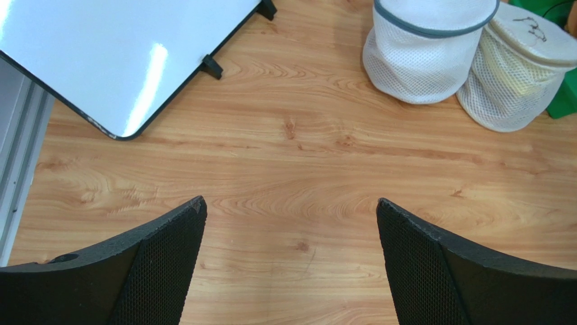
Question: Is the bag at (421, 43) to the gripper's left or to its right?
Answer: Right

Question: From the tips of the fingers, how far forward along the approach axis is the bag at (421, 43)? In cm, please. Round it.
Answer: 29 centimetres

